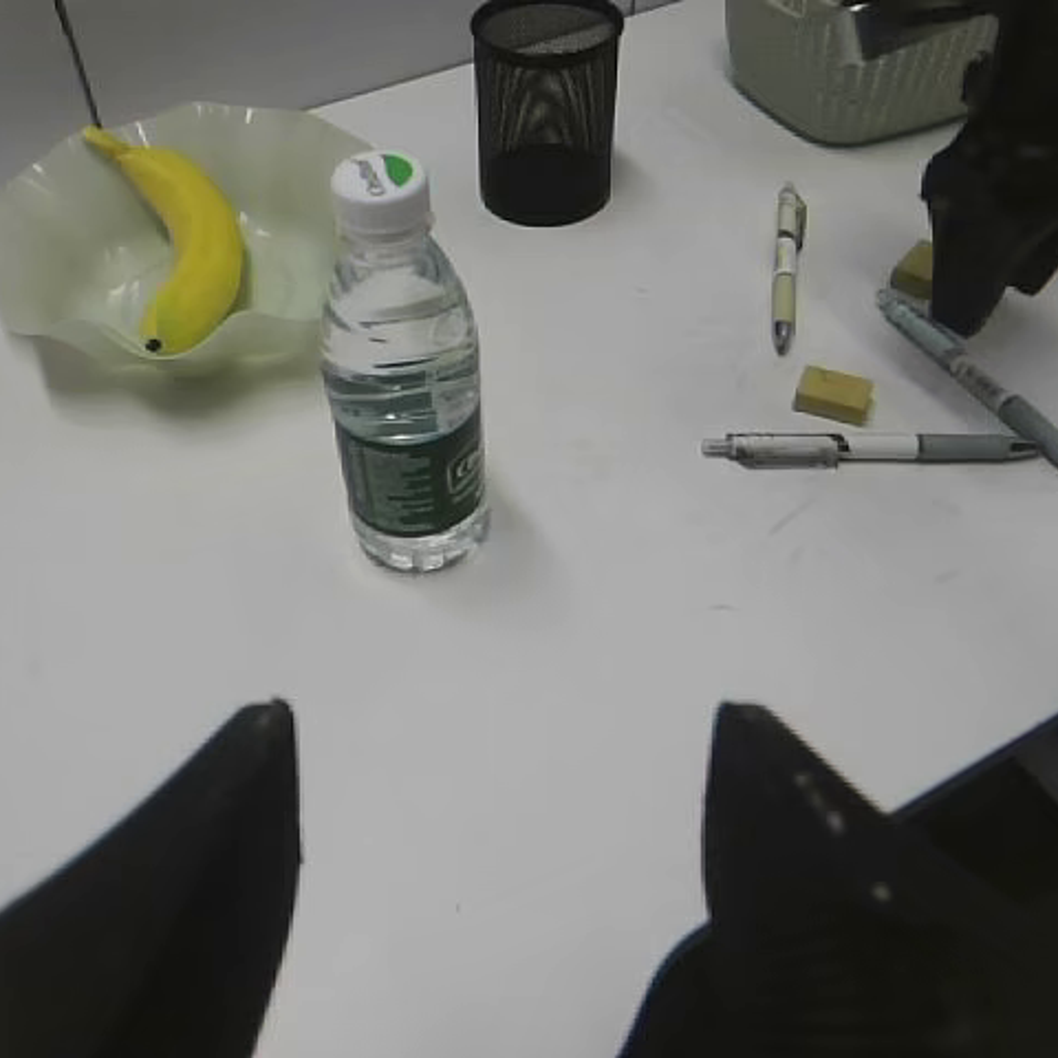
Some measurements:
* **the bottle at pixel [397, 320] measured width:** 5.5 centimeters
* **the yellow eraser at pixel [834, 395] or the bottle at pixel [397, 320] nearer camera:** The bottle
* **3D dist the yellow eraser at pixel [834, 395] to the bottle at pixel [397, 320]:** 23.2 centimeters
